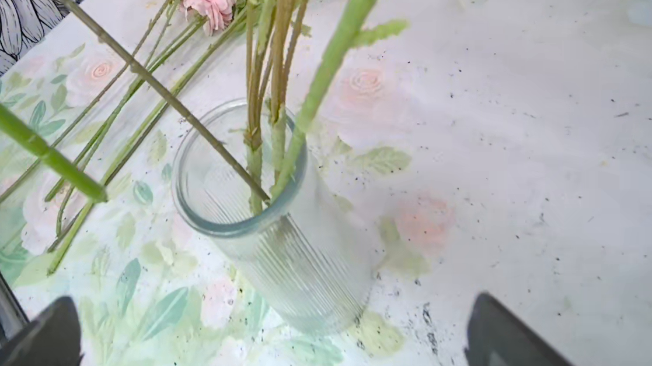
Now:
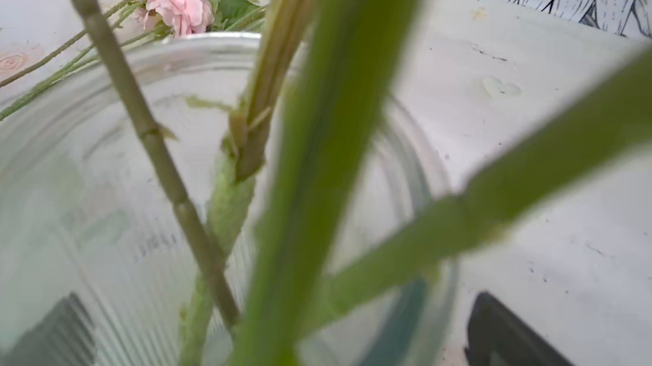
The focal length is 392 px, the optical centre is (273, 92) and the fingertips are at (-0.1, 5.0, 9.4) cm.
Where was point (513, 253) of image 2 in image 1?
[470, 130]
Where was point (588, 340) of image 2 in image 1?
[513, 176]
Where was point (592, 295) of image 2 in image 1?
[522, 146]
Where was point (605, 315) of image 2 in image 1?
[528, 158]
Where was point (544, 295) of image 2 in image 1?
[488, 154]
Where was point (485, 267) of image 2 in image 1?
[450, 144]
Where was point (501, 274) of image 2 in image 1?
[461, 147]
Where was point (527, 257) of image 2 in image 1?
[480, 130]
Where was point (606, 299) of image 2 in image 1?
[531, 147]
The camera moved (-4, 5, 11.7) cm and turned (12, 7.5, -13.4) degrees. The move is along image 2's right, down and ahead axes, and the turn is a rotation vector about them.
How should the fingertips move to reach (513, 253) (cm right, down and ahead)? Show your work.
Match in image 1: (470, 130)
Lens distortion: small
Corrected for the turn = (470, 130) rotated by (-12, -7.5, 13.4) degrees = (395, 250)
Disparity in x = 395 - 513 = -118 px
Pixels from centre = 395 - 273 = 122 px
Depth = (focal length * move right - pixels from centre * move ahead) / disparity = (392 * (-4) - 122 * 11.7) / (-118) = (-1568 - 1427.4) / (-118) = -2995.4 / (-118) = 25.4 cm
Right of the camera ≈ 15.6 cm
Down from the camera ≈ 9.7 cm
Offset = (right, down, depth) - fingertips = (15.6, 9.7, 25.4) - (-0.1, 5.0, 9.4) = (15.7, 4.7, 16.0) cm
Between the fingers? no
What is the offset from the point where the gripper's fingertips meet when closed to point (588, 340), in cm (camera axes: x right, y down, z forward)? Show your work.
Match in image 1: (513, 176)
Lens distortion: small
Corrected for the turn = (513, 176) rotated by (-12, -7.5, 13.4) degrees = (429, 308)
Disparity in x = 429 - 588 = -159 px
Pixels from centre = 429 - 273 = 156 px
Depth = (focal length * move right - pixels from centre * move ahead) / disparity = (392 * (-4) - 156 * 11.7) / (-159) = (-1568 - 1825.2) / (-159) = -3393.2 / (-159) = 21.3 cm
Right of the camera ≈ 17.2 cm
Down from the camera ≈ 12.5 cm
Offset = (right, down, depth) - fingertips = (17.2, 12.5, 21.3) - (-0.1, 5.0, 9.4) = (17.3, 7.5, 11.9) cm
Between the fingers? no
